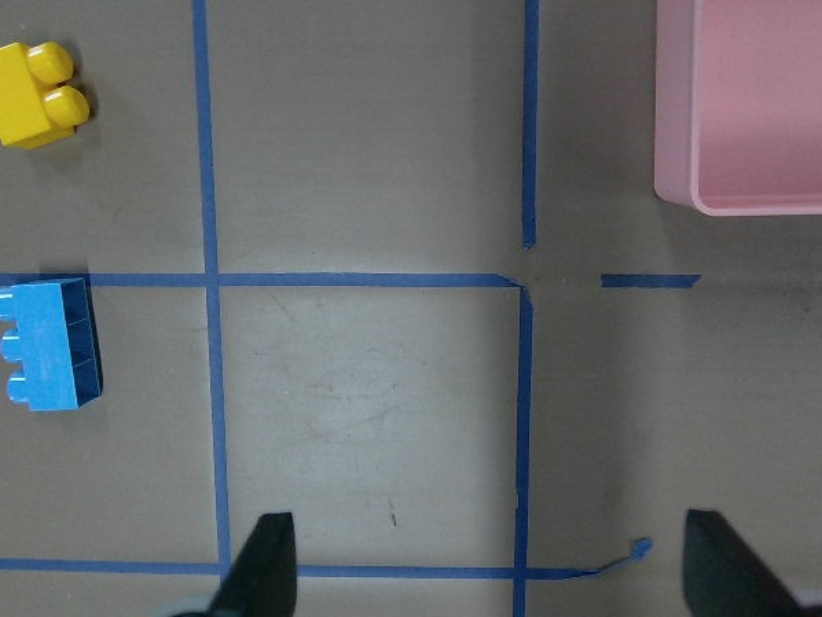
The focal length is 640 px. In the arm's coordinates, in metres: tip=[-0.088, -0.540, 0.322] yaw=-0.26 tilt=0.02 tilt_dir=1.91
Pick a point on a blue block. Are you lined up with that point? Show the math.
Blue block: pixel (50, 341)
Spot straight below the gripper: (468, 323)
Gap right in the image ≈ -0.302 m
Gap up in the image ≈ -0.003 m
Image right, in the arm's axes = (cos(yaw), sin(yaw)) = (cos(-0.26), sin(-0.26)) = (0.966, -0.257)
Image up, in the arm's axes = (-sin(yaw), cos(yaw)) = (0.257, 0.966)
Move = gap right * image right + gap up * image up = -0.302 * (0.966, -0.257) + (-0.003) * (0.257, 0.966) = (-0.293, 0.075) m
Goal = tip + move = (-0.088, -0.540) + (-0.293, 0.075) = (-0.381, -0.465) m
Distance to move = sqrt((-0.293)^2 + 0.075^2) = 0.302 m
Lined up (within 0.02 m)? 0.302 >= 0.02, so no
